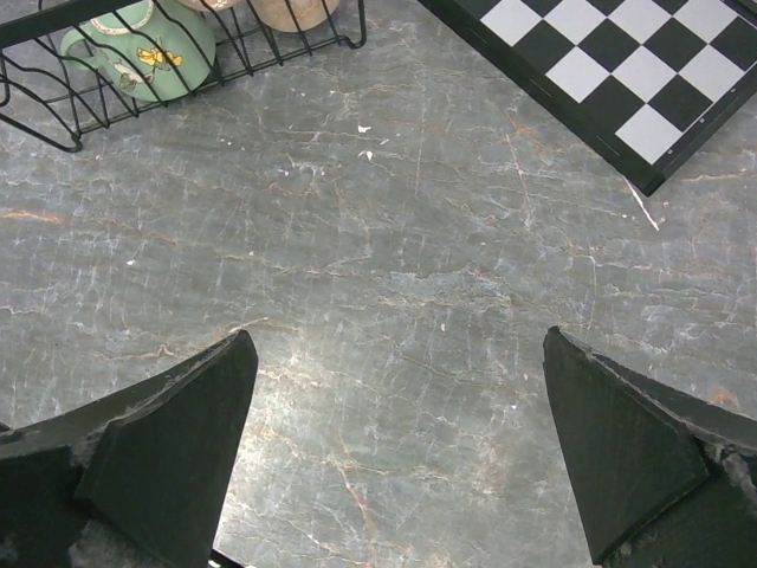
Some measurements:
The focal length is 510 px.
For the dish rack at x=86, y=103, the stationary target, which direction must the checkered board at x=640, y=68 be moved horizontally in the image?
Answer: left
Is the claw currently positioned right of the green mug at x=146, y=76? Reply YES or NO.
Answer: YES
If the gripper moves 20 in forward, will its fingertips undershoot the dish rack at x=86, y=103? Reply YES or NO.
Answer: NO
